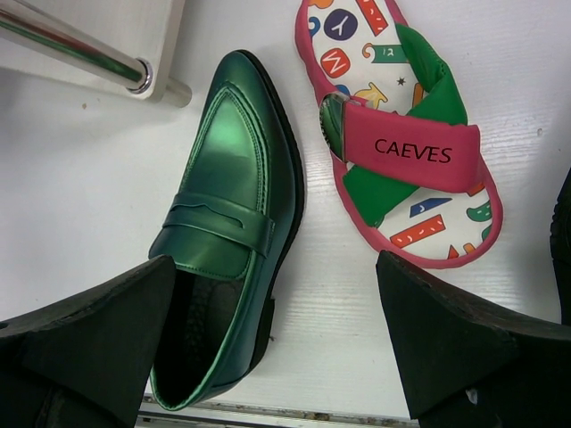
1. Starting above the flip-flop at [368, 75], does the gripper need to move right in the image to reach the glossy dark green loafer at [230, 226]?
No.
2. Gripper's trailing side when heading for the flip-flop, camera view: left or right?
Left.
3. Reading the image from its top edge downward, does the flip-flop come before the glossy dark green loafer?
Yes.
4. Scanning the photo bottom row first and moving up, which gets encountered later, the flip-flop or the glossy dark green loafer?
The flip-flop.
